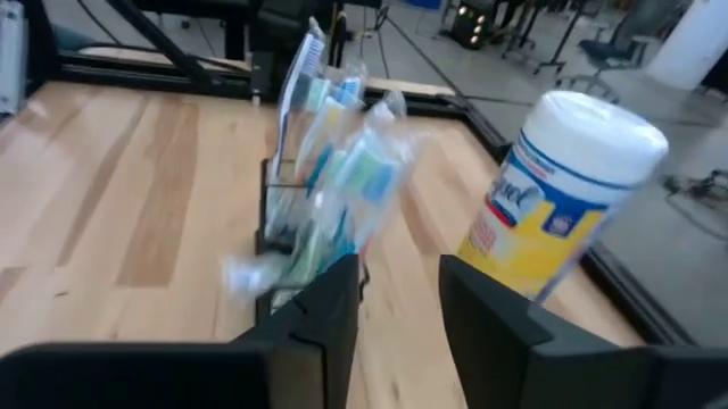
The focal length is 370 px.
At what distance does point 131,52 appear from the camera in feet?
2.179

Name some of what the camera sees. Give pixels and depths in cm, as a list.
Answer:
- station (270,216): 34.2 cm
- canister (557,193): 30.0 cm

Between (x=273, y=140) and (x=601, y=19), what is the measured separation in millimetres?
5362

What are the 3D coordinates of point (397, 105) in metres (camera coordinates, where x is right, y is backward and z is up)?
(0.025, -0.277, 0.076)

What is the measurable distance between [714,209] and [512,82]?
2.151 meters

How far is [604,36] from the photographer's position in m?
4.430

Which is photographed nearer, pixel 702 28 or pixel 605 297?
pixel 605 297

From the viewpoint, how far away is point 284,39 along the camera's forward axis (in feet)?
1.970

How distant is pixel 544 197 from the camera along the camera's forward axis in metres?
0.308

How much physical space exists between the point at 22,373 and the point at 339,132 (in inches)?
10.28

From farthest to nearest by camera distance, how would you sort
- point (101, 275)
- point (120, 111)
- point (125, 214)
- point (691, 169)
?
point (691, 169) → point (120, 111) → point (125, 214) → point (101, 275)

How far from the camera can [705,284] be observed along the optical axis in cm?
206.2

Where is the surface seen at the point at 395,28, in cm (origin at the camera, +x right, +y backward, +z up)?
(40.5, -470.4, 227.1)

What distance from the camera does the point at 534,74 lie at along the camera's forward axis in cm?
451.4

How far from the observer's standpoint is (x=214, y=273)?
1.176 ft

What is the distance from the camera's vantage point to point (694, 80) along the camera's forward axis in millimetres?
4964

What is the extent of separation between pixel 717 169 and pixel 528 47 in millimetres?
2611

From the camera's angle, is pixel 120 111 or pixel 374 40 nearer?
pixel 120 111
